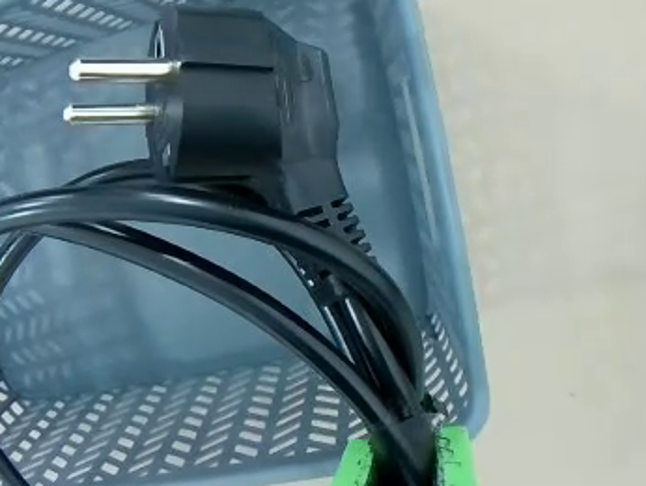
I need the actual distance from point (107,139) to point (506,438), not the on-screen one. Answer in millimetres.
301 millimeters
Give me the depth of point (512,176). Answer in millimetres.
364 millimeters
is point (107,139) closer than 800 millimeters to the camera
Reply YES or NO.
YES
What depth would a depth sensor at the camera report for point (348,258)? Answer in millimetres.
127 millimeters
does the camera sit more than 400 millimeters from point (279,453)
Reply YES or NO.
NO
